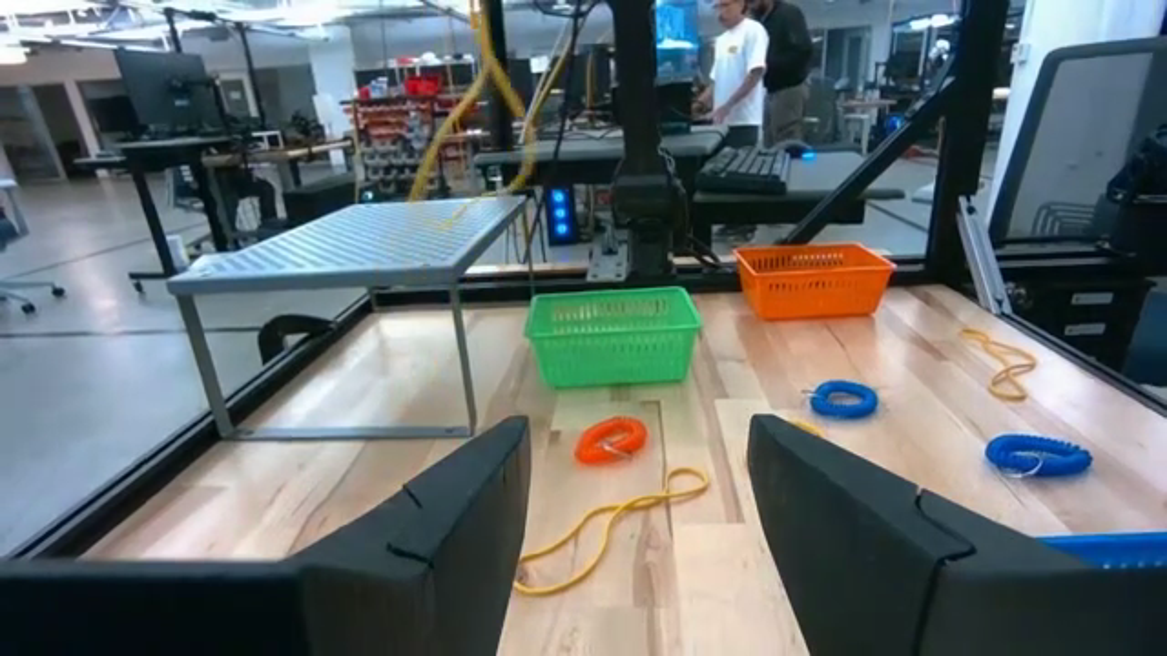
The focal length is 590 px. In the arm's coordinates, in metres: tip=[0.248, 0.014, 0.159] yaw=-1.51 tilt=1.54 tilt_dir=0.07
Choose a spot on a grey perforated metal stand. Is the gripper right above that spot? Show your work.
Grey perforated metal stand: pixel (365, 245)
Spot straight below the gripper: below the image
Offset right in the image ≈ -0.199 m
Offset up in the image ≈ 0.381 m
Image right, in the arm's axes = (cos(yaw), sin(yaw)) = (cos(-1.51), sin(-1.51)) = (0.061, -0.998)
Image up, in the arm's axes = (-sin(yaw), cos(yaw)) = (0.998, 0.061)
Move = offset right × image right + offset up × image up = -0.199 × (0.061, -0.998) + 0.381 × (0.998, 0.061) = (0.368, 0.222) m
Goal = tip + move = (0.248, 0.014) + (0.368, 0.222) = (0.616, 0.236) m
Distance to move = √(0.368² + 0.222²) = 0.430 m
Lined up (within 0.02 m)? 0.430 ≥ 0.02, so no
